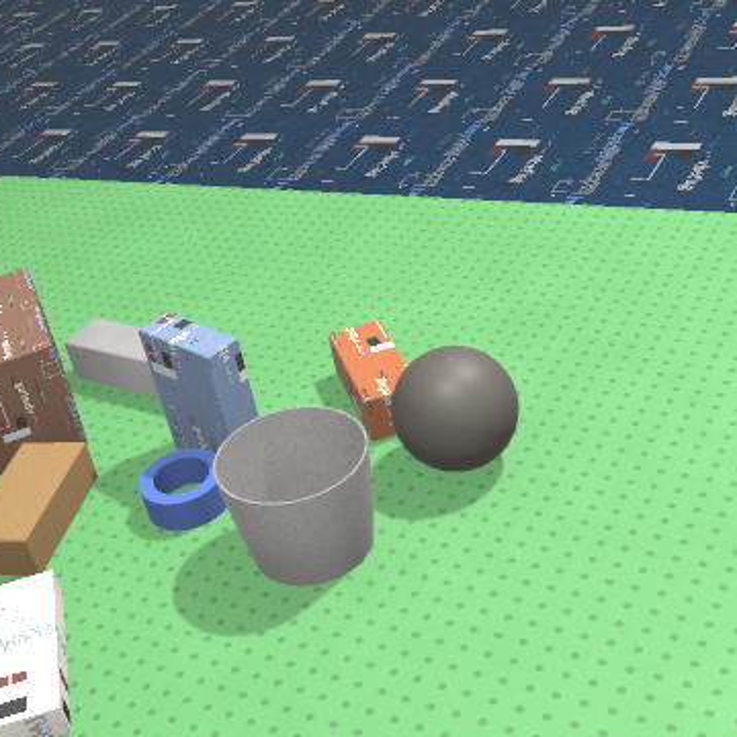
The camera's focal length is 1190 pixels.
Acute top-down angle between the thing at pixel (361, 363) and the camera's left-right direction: 74°
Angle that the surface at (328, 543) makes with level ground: 82°
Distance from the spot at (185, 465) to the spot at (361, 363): 11.8 cm
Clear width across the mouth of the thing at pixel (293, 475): 7.5 cm
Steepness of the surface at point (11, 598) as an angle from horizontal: 0°
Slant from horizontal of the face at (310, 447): 83°
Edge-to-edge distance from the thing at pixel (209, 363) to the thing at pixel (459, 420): 7.7 cm
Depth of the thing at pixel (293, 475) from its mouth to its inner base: 5.6 cm
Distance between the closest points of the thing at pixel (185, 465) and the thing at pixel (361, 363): 8.4 cm
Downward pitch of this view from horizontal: 33°
